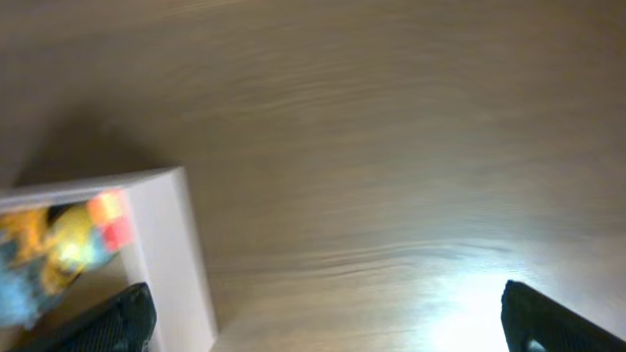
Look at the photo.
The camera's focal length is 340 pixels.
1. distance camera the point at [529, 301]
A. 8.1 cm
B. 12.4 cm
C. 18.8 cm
A
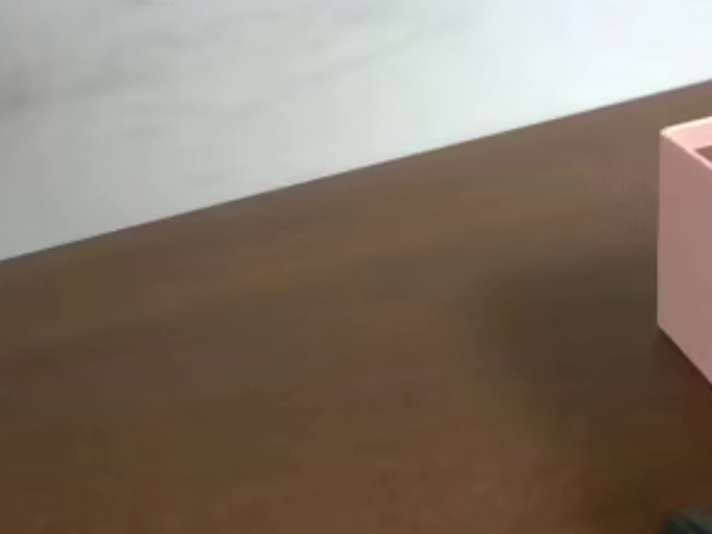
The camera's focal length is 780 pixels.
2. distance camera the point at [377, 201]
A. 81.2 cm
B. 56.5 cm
B
